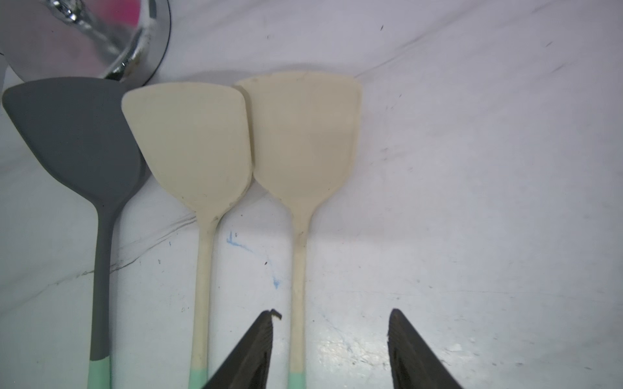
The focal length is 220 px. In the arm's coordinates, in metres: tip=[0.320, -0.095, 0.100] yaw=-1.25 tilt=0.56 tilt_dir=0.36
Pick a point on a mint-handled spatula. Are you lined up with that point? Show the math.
Mint-handled spatula: pixel (66, 114)
Going straight down, the gripper lands at: (325, 270)
Gap right in the picture ≈ -0.191 m
Gap up in the picture ≈ 0.114 m
Picture right, in the arm's axes = (cos(yaw), sin(yaw)) = (cos(-1.25), sin(-1.25)) = (0.315, -0.949)
Picture up, in the arm's axes = (-sin(yaw), cos(yaw)) = (0.949, 0.315)
Move = gap right × picture right + gap up × picture up = -0.191 × (0.315, -0.949) + 0.114 × (0.949, 0.315) = (0.048, 0.217) m
Target = tip + move = (0.320, -0.095) + (0.048, 0.217) = (0.368, 0.122) m
Distance to move = √(0.048² + 0.217²) = 0.222 m
Lined up (within 0.02 m)? 0.222 ≥ 0.02, so no
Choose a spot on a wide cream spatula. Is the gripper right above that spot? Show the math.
Wide cream spatula: pixel (187, 119)
Going straight down, the gripper lands at: (325, 270)
Gap right in the picture ≈ -0.096 m
Gap up in the picture ≈ 0.106 m
Picture right, in the arm's axes = (cos(yaw), sin(yaw)) = (cos(-1.25), sin(-1.25)) = (0.315, -0.949)
Picture up, in the arm's axes = (-sin(yaw), cos(yaw)) = (0.949, 0.315)
Move = gap right × picture right + gap up × picture up = -0.096 × (0.315, -0.949) + 0.106 × (0.949, 0.315) = (0.070, 0.124) m
Target = tip + move = (0.320, -0.095) + (0.070, 0.124) = (0.390, 0.029) m
Distance to move = √(0.070² + 0.124²) = 0.142 m
Lined up (within 0.02 m)? 0.142 ≥ 0.02, so no
